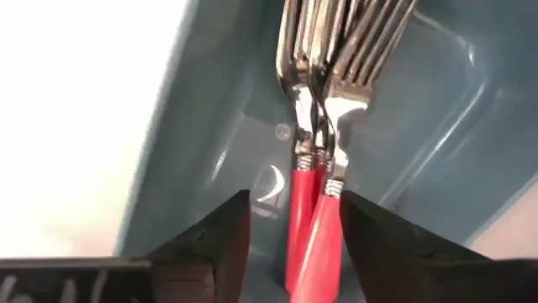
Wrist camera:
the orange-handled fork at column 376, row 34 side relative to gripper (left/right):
Right.
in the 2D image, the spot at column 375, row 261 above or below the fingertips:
Below.
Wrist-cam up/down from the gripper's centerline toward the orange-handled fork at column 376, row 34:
Up.
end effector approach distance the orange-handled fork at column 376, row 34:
3 cm.
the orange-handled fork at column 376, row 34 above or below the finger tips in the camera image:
Above.
